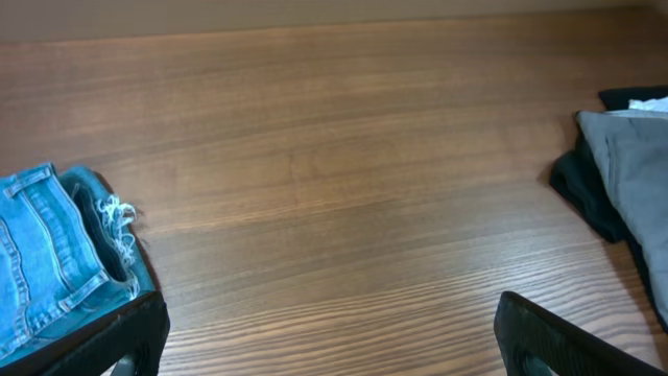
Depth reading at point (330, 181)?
Roughly 50.4 cm
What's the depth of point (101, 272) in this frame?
Roughly 34.7 cm
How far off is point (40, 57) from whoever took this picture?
Roughly 54.2 cm
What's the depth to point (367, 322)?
Roughly 42.2 cm
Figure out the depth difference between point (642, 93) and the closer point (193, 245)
Roughly 21.8 cm
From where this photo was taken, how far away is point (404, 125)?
Roughly 56.6 cm
